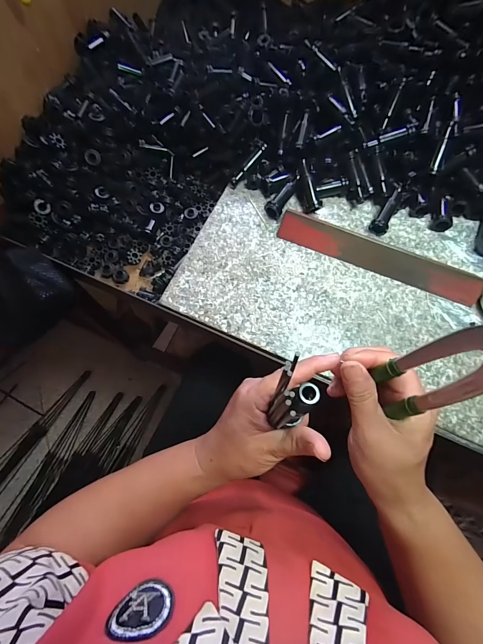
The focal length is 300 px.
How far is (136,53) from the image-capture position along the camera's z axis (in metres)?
0.410

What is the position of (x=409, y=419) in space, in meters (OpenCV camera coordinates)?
(0.121, 0.070, 0.217)

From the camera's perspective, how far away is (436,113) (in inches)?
16.34

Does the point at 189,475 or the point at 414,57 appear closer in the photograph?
the point at 189,475

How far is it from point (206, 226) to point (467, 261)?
13.97 inches

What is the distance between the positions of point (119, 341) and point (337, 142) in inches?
36.22

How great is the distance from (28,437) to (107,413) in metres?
0.283

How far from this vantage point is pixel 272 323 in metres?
0.365

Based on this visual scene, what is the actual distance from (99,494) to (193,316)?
200mm

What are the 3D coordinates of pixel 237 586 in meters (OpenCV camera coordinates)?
(-0.003, 0.172, 0.196)

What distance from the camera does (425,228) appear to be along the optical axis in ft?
1.393

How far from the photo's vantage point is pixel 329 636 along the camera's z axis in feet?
0.618

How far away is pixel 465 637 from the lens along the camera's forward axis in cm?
22.6

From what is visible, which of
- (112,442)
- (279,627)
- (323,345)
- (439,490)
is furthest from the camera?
(112,442)

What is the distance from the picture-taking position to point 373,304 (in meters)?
0.380

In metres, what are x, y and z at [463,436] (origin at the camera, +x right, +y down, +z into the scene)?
(0.244, 0.126, 0.332)

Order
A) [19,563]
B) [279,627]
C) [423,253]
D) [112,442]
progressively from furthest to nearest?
1. [112,442]
2. [423,253]
3. [19,563]
4. [279,627]

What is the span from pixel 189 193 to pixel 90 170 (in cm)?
13.0

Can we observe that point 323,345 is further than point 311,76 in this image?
No

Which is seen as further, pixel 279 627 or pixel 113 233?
pixel 113 233

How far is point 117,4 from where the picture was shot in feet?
1.454

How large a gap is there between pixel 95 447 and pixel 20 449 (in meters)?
0.259

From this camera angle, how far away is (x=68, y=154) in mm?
395
